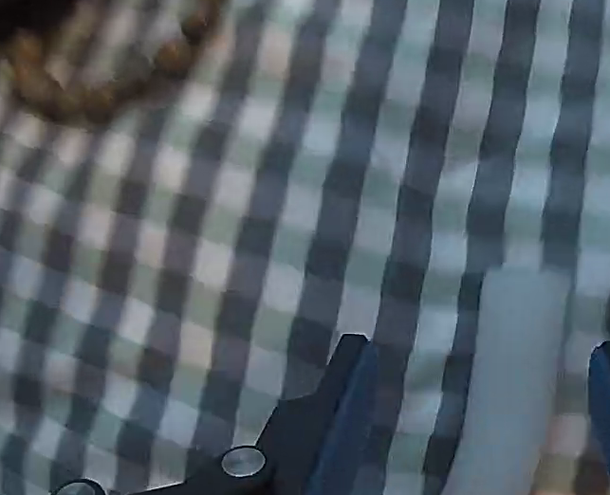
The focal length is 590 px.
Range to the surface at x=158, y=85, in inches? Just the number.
6.3
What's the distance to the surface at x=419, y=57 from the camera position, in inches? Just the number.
5.9
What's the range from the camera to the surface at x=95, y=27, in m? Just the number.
0.172
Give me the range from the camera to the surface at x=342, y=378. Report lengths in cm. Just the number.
10.3
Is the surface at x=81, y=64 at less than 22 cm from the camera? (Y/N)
Y.
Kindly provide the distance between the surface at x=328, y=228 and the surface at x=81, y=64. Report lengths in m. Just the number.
0.096
